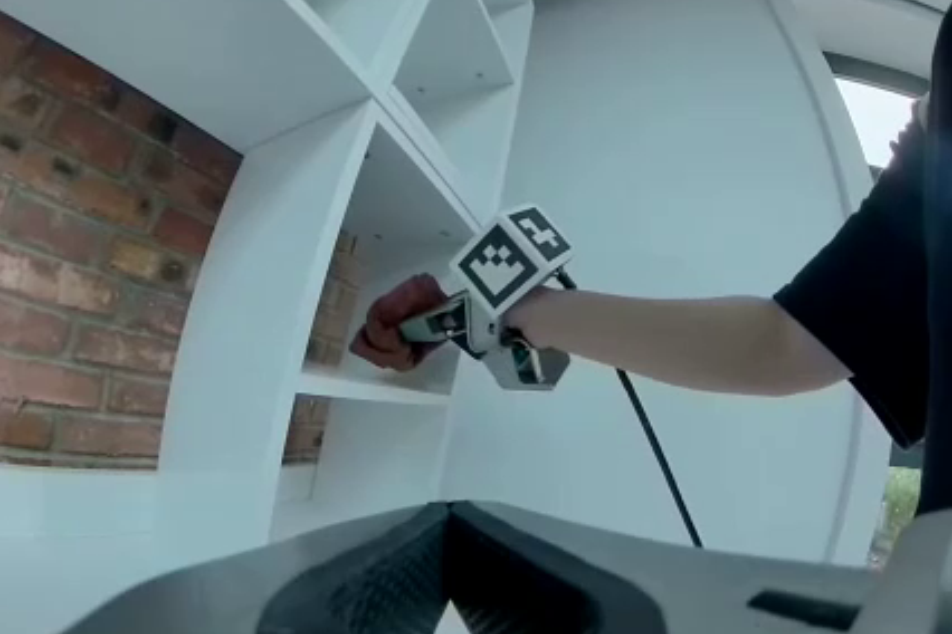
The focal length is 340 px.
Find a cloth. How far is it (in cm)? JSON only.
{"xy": [385, 322], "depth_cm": 39.2}
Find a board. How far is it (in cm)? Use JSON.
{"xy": [372, 387], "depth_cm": 33.1}
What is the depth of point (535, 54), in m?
0.958
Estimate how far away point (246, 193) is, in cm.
33.3
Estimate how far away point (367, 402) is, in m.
0.533
